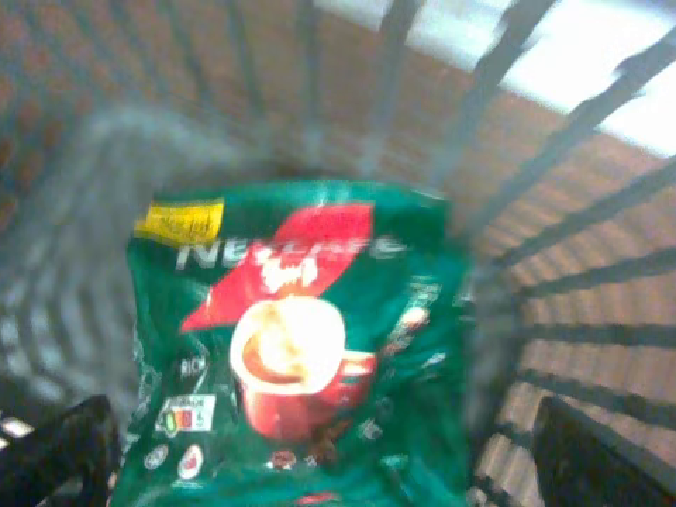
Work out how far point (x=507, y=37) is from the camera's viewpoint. approximately 14.6 centimeters
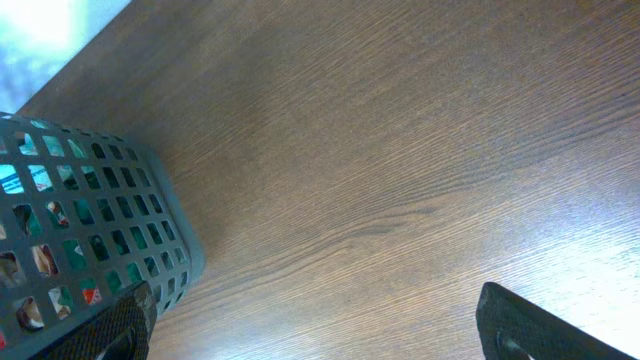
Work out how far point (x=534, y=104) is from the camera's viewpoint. approximately 29.9 centimeters
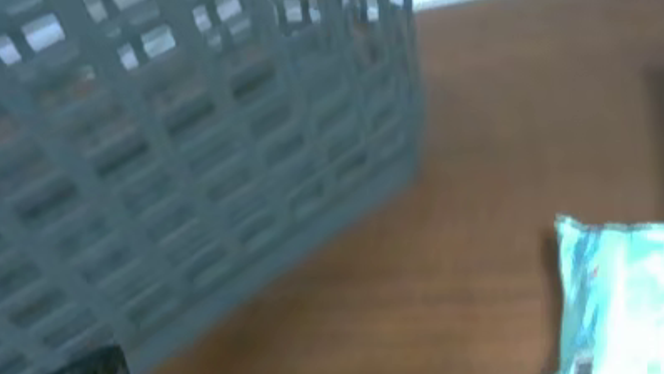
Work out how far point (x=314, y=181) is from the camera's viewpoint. approximately 34.6 centimeters
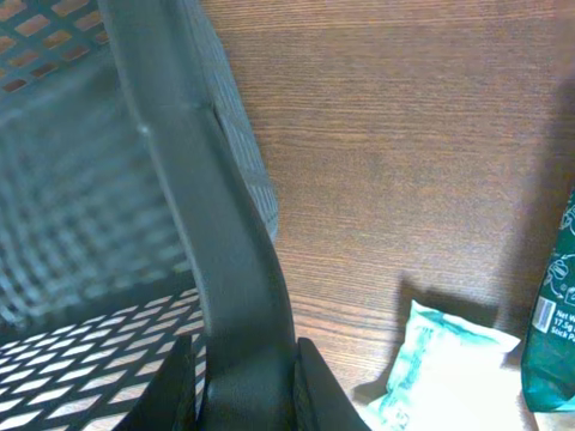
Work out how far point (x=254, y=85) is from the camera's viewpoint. approximately 35.6 centimeters
